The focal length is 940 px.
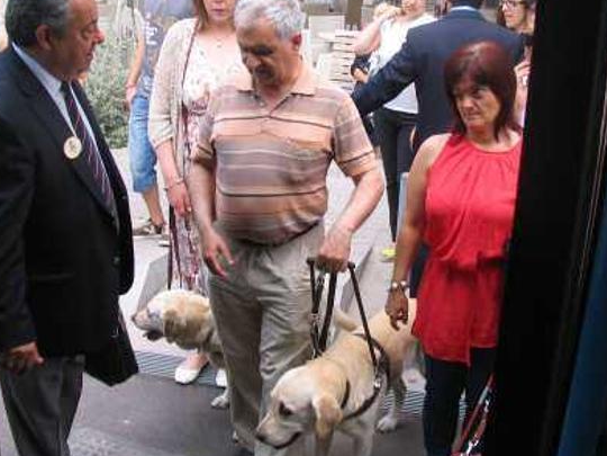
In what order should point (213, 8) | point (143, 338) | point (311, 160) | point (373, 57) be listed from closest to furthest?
point (311, 160)
point (213, 8)
point (143, 338)
point (373, 57)

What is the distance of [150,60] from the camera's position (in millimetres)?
5578

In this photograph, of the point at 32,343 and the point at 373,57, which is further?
the point at 373,57

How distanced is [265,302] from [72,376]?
0.69 meters

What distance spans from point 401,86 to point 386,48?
1612 millimetres

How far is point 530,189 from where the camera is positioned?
4.34ft

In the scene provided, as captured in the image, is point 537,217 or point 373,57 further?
point 373,57

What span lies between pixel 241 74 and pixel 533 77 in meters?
2.08

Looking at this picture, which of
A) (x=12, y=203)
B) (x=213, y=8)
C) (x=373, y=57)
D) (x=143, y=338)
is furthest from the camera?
(x=373, y=57)

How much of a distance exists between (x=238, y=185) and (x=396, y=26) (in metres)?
3.22

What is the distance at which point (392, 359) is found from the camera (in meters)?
3.52

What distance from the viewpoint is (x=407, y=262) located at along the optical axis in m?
3.22

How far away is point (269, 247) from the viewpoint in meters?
3.24

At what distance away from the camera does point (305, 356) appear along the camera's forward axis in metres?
3.35

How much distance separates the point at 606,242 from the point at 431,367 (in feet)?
6.83

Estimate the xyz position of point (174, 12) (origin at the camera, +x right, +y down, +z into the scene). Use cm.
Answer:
(-75, -125, 551)

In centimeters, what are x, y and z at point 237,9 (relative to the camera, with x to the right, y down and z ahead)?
(-21, -71, 306)

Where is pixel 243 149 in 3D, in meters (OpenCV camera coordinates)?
(-0.20, -0.26, 3.14)

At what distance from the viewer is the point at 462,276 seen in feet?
9.77

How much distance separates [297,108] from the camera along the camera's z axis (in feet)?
10.3

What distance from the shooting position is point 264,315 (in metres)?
3.33

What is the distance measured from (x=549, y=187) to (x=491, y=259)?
1.64 m

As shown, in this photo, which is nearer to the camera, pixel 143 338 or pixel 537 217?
pixel 537 217
